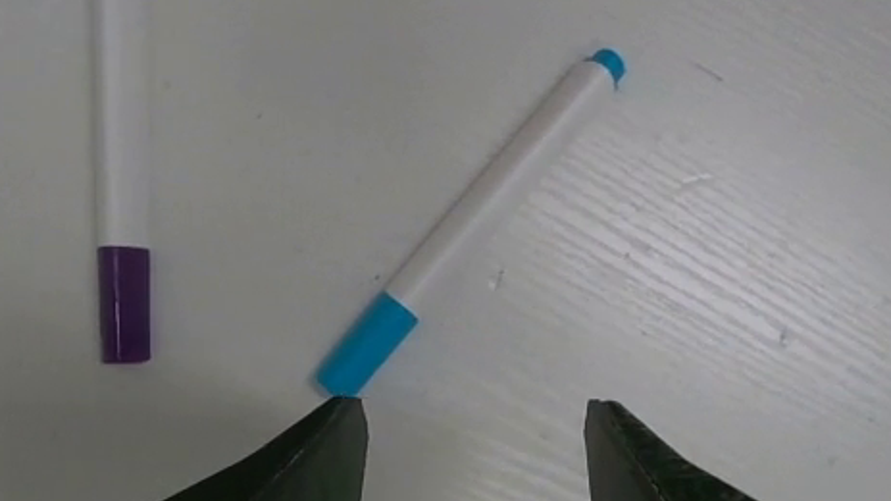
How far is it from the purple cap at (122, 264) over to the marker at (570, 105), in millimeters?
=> approx. 127 millimeters
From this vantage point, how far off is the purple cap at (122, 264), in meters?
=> approx. 0.191 meters
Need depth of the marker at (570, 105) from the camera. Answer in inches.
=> approx. 8.3 inches
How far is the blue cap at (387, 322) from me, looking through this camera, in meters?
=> approx. 0.199 meters
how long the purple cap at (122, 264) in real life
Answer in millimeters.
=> approx. 30 millimeters
